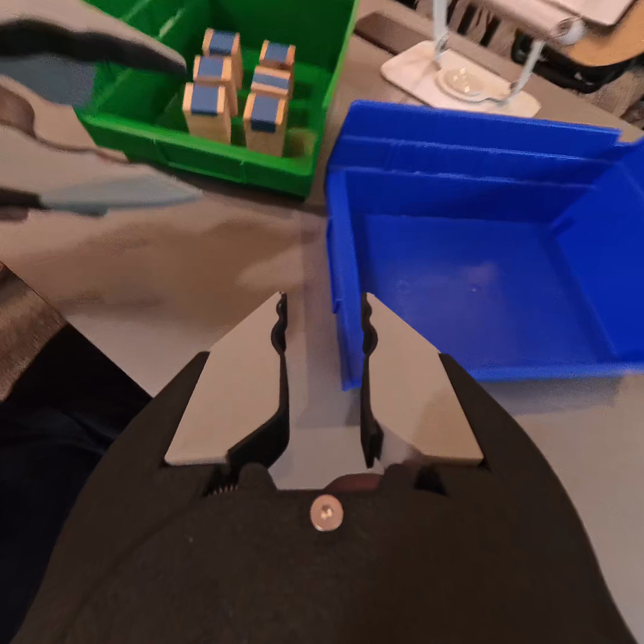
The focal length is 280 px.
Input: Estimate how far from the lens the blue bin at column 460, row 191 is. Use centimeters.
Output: 28.6cm
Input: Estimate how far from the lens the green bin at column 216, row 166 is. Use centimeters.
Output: 25.7cm
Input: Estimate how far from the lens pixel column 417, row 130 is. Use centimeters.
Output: 23.3cm
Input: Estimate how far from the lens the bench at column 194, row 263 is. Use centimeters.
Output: 25.4cm
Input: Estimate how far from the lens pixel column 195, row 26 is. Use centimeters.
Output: 35.3cm
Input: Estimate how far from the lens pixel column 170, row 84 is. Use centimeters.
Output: 32.7cm
